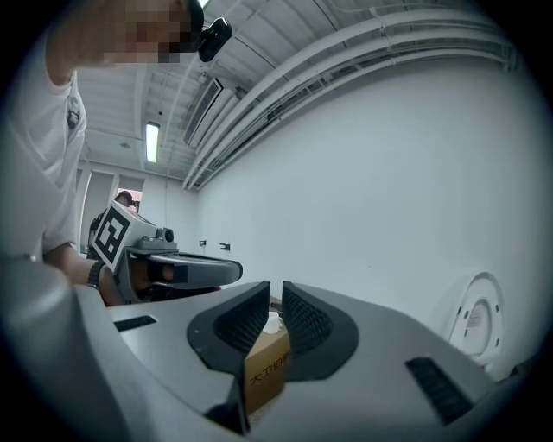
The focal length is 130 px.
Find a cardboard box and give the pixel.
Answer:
[263, 372]

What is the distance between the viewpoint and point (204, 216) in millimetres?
2757

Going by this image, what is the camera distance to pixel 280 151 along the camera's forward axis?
1.306 m

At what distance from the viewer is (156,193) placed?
105.79 inches

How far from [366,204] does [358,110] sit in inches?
30.95

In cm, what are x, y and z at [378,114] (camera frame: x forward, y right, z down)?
(65.6, 74.3, -77.4)

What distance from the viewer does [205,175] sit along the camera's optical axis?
292.5 centimetres

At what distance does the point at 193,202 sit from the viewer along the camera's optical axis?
3280mm

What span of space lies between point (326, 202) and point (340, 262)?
42.8 centimetres

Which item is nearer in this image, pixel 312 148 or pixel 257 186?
pixel 312 148

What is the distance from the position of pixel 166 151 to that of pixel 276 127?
235.0 cm

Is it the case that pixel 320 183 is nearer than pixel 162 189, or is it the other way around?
pixel 320 183

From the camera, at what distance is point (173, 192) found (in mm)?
2983

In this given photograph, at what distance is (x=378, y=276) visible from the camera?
0.621 meters

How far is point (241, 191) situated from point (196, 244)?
87.59 inches

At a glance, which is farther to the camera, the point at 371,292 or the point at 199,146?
the point at 199,146

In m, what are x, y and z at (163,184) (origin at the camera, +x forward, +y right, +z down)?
(2.829, -3.056, -0.958)

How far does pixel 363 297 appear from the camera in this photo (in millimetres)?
652
